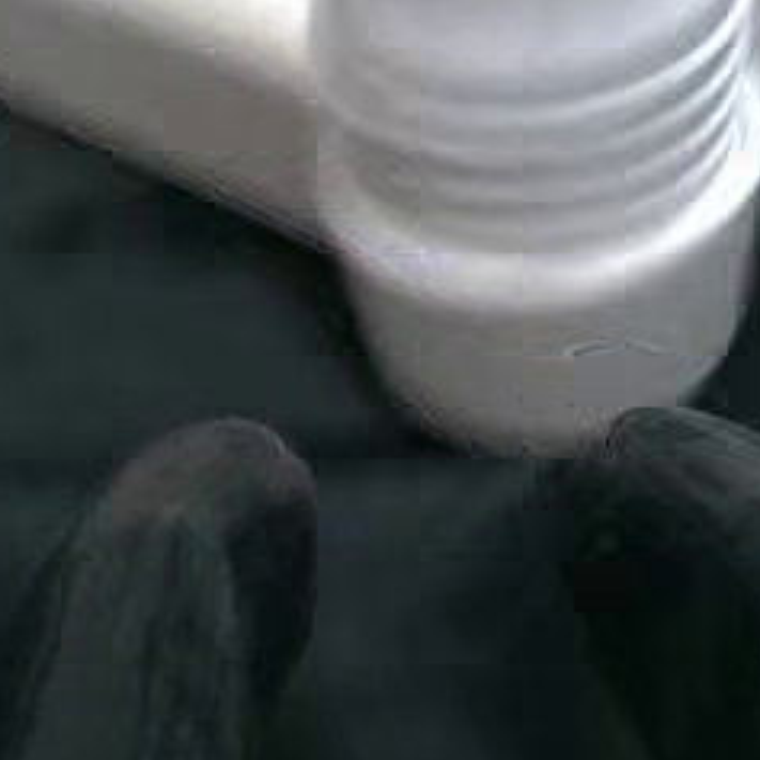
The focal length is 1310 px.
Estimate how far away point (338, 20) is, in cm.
10.7
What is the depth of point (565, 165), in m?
0.100
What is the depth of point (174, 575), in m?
0.070
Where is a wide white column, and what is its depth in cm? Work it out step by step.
Pixel: (549, 101)
Edge pixels: (315, 43), (755, 43)
Size in the image = 755 - 315 = 440 px
Physical size ≈ 3.5 cm
Distance = focal length · physical size / size in the image = 1310 · 3.5 / 440 = 10.4 cm
